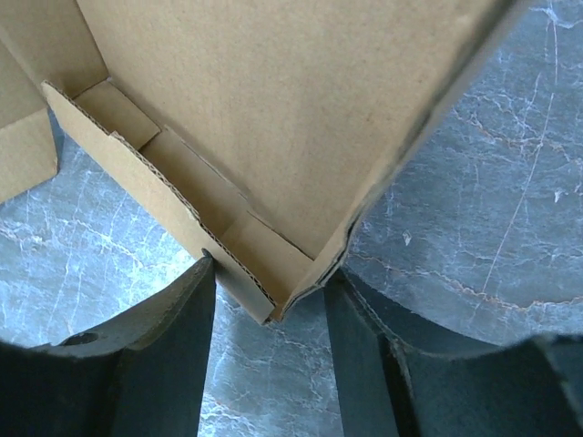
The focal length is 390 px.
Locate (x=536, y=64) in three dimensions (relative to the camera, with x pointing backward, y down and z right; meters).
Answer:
(-0.159, -0.061, 0.096)

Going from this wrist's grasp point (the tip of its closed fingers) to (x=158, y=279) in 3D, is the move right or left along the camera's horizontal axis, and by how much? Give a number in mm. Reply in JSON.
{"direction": "left", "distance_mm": 48}

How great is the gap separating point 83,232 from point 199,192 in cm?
5.8

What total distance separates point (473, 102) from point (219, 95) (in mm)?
105

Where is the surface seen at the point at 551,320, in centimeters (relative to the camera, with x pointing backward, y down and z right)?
(-14.7, 3.7, 9.5)

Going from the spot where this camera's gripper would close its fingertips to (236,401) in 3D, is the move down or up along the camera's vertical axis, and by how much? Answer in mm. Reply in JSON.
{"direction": "down", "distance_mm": 56}

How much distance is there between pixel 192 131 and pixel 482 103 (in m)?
0.115

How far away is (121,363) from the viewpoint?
5.6 centimetres

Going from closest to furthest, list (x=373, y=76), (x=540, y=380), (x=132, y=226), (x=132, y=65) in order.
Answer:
(x=540, y=380) < (x=373, y=76) < (x=132, y=65) < (x=132, y=226)

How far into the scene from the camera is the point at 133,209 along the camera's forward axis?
0.170 meters

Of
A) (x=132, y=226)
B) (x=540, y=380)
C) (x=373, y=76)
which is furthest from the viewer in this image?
(x=132, y=226)

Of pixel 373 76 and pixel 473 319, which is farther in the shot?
pixel 473 319

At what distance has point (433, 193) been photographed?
0.157 m

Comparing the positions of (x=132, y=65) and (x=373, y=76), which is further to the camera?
(x=132, y=65)

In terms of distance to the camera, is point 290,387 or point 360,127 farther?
point 290,387

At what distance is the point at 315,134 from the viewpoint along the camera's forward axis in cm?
9.3

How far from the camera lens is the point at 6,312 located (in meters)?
0.169

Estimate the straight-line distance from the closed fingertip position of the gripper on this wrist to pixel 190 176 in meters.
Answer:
0.050

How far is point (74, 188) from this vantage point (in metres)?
0.174

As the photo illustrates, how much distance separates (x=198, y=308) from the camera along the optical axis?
111mm

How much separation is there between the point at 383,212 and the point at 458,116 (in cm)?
4.8

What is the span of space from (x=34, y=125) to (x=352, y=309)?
0.515ft

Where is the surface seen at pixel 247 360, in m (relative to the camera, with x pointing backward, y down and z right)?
(-0.157, 0.057, -0.018)

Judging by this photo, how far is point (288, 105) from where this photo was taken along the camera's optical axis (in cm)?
9.3

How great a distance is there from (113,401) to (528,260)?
149mm

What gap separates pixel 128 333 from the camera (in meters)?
0.076

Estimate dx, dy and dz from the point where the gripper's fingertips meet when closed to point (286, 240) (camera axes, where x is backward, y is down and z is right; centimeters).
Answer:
(-0.5, -0.9, 0.7)
